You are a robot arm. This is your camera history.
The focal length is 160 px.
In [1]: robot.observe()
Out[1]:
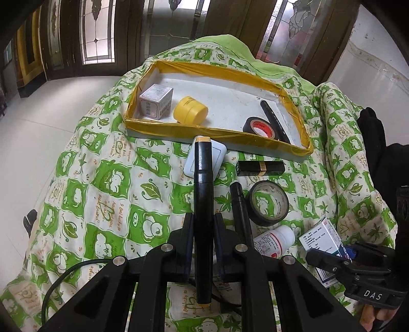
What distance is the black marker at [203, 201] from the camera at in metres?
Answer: about 0.114 meters
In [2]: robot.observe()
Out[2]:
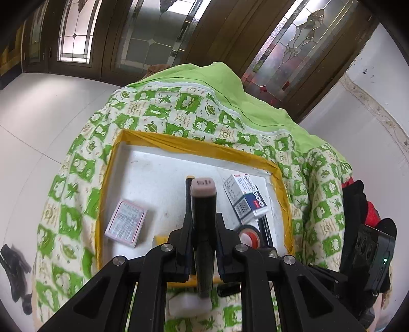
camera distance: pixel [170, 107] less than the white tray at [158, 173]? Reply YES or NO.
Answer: NO
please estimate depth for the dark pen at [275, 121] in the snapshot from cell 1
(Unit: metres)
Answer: about 0.263 meters
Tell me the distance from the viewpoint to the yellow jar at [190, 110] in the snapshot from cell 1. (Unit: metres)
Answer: about 0.186 meters
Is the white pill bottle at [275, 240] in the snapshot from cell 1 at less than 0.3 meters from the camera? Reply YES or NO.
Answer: YES
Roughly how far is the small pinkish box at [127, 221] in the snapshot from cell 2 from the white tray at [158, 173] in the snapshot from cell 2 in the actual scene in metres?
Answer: about 0.097 meters
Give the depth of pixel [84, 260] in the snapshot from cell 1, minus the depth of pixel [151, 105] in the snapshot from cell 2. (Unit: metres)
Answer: -0.164 meters
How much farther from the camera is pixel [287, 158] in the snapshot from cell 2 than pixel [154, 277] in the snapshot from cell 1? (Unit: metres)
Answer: 0.301 meters
